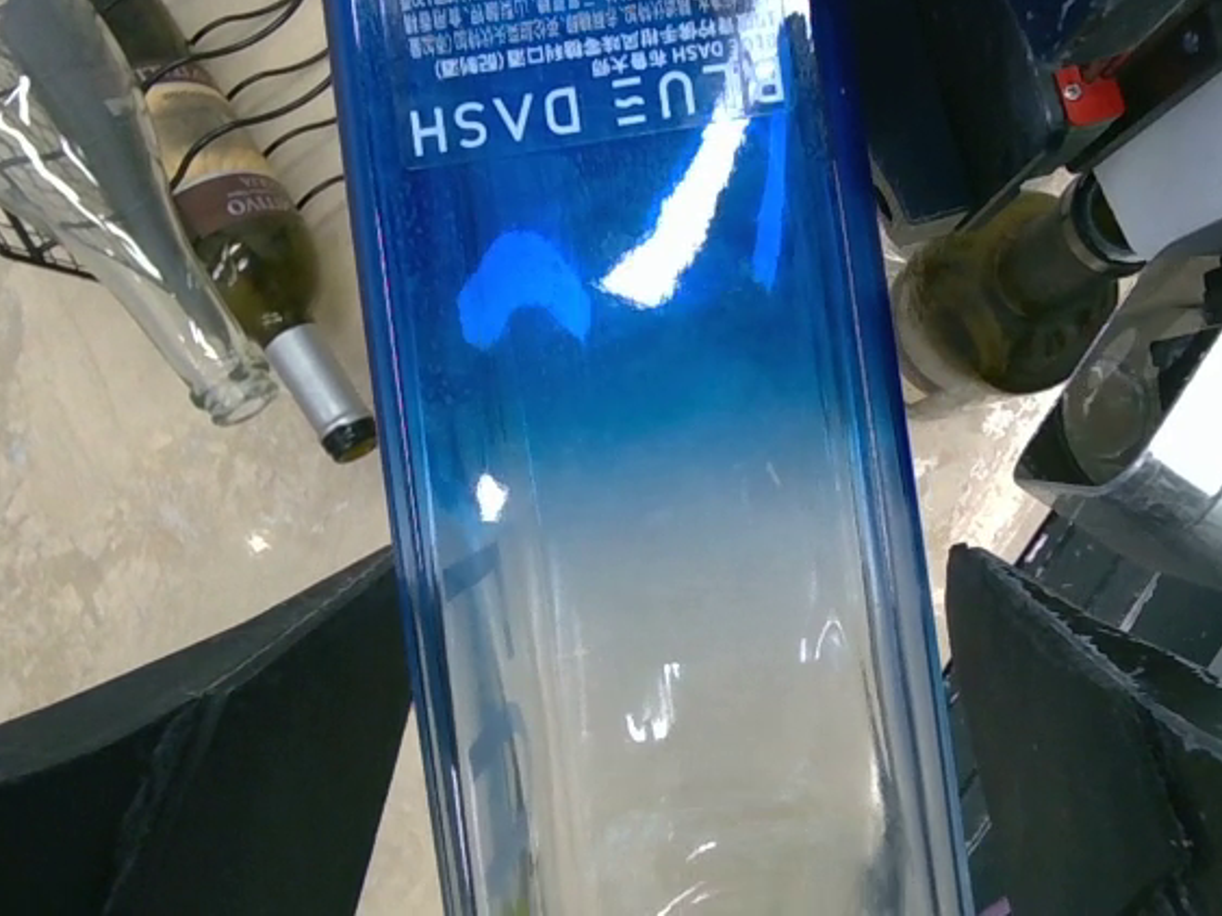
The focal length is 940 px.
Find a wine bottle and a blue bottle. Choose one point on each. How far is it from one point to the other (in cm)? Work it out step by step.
Wine bottle: pixel (244, 222), depth ≈ 46.1 cm
Blue bottle: pixel (678, 710), depth ≈ 11.1 cm
Gap in the image plane ≈ 26.9 cm
Depth gap = 46.1 - 11.1 = 35.0 cm
Total distance = √(gap in the image plane² + depth gap²) = √(26.9² + 35.0²) = 44.1 cm
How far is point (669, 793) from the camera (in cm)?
11.1
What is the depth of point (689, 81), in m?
0.11
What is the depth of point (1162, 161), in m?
0.12
